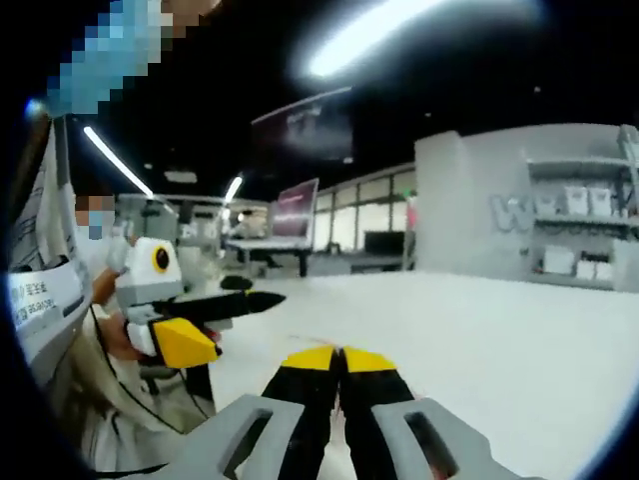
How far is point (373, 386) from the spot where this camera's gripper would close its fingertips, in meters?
0.060

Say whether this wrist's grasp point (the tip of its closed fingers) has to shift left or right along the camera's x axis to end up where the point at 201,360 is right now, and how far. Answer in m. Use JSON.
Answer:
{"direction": "left", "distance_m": 0.082}

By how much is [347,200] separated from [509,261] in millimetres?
3755

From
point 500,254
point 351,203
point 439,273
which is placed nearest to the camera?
point 439,273

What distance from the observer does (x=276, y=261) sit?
4602 millimetres

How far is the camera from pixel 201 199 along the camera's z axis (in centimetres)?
459.9

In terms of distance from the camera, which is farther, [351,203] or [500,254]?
[351,203]

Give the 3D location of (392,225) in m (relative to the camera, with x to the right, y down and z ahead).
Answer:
(1.186, -0.461, 4.059)

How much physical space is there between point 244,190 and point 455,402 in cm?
574.7

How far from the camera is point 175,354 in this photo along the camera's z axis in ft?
0.281

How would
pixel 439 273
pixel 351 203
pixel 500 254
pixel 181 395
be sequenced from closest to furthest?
pixel 181 395, pixel 439 273, pixel 500 254, pixel 351 203

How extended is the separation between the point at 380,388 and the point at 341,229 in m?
5.042

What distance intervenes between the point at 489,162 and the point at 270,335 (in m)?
3.096

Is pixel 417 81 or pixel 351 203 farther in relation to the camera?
pixel 351 203

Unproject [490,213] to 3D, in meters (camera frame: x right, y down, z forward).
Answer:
(2.015, -0.451, 2.129)

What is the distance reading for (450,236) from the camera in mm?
2543

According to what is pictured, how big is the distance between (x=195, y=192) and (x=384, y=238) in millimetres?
4730

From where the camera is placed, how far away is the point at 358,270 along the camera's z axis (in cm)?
250.2

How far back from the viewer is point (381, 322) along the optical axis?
0.371m

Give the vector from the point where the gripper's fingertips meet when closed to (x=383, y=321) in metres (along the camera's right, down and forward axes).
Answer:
(0.085, 0.082, 0.248)

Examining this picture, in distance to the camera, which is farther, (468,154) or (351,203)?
(351,203)

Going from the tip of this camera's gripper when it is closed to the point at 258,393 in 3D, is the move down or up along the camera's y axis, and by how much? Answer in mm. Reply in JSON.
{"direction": "down", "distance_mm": 78}

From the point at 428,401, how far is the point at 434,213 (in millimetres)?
3047

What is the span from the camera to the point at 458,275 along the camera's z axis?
103.5 centimetres

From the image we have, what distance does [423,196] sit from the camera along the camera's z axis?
281.9 cm

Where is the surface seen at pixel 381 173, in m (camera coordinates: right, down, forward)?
(1.036, -1.593, 4.200)

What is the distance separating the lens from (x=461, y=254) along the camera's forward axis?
2.419 metres
